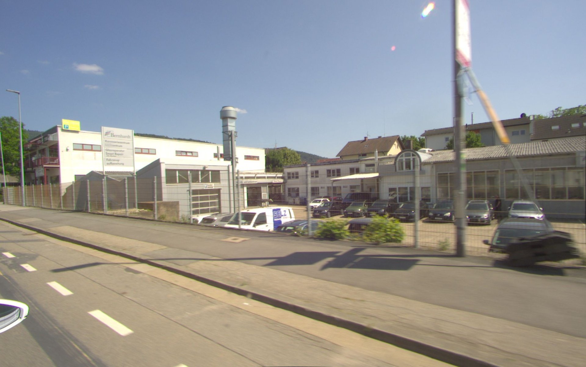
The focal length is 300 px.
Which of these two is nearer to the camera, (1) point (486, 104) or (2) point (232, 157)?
(1) point (486, 104)

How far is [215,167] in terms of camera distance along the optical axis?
24822mm

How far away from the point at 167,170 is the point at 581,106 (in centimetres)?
8273

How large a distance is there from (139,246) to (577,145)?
3235cm

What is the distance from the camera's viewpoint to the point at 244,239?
7372 mm

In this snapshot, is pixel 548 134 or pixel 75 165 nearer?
pixel 75 165

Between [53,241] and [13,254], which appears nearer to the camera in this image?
[13,254]

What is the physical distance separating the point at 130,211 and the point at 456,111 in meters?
16.3

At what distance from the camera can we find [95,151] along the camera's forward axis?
4123cm

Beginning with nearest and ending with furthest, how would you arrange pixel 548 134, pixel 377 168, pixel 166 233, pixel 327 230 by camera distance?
pixel 327 230 < pixel 166 233 < pixel 377 168 < pixel 548 134

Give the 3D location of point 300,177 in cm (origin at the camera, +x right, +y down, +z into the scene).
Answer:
(112, -185, 5008)

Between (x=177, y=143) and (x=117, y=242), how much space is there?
46.2 metres

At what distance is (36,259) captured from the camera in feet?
21.6

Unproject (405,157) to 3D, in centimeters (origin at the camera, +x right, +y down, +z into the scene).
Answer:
(1148, -314, 3059)

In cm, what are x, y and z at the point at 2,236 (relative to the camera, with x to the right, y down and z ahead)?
(-968, 150, 998)

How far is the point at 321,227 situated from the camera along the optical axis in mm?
6983

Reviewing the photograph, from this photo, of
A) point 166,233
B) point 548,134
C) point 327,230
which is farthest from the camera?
point 548,134

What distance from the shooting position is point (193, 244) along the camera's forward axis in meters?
7.12

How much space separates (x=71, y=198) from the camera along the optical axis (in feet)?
60.3

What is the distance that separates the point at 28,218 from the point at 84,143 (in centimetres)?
3128

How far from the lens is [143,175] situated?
904 inches

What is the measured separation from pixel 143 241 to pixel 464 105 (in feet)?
25.5

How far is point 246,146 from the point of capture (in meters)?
63.4
